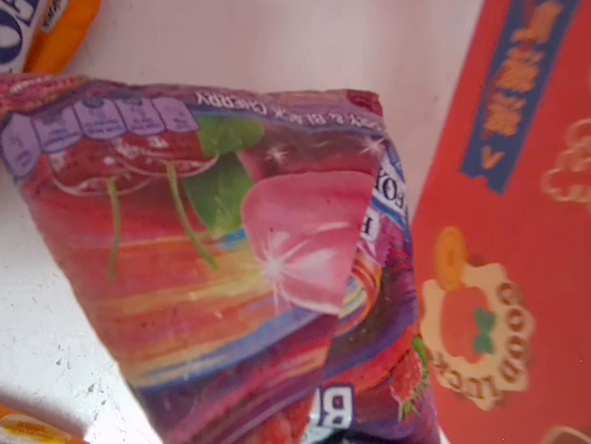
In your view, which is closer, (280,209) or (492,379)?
(280,209)

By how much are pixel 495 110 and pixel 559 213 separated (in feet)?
0.143

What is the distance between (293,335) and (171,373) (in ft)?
0.070

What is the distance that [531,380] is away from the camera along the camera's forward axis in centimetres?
16.5

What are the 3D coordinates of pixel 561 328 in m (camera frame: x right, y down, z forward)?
(0.083, 0.032, 0.156)

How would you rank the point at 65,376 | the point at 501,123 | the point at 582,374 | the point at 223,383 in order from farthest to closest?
the point at 65,376
the point at 501,123
the point at 582,374
the point at 223,383

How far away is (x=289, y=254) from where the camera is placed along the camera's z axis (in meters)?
0.081

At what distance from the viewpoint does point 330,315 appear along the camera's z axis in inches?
3.11

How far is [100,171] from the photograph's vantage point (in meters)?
0.076

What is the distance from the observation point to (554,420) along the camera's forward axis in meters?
0.159

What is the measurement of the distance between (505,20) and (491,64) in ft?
0.048

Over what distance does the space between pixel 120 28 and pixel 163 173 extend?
168 mm

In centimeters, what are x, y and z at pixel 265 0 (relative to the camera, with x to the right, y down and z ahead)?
(-2.0, -12.3, 25.5)

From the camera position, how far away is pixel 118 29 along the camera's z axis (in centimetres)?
20.9

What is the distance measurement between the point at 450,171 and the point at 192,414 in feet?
0.523

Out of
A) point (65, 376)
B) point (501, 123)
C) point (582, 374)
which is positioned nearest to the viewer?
point (582, 374)

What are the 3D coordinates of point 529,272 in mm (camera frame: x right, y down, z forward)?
(78, 16, 164)

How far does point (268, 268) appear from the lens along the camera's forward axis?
78 millimetres

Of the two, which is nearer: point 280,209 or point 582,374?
point 280,209

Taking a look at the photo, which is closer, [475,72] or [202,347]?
[202,347]

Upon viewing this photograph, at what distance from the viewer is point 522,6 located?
0.170 metres

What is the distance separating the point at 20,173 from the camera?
7.3 cm
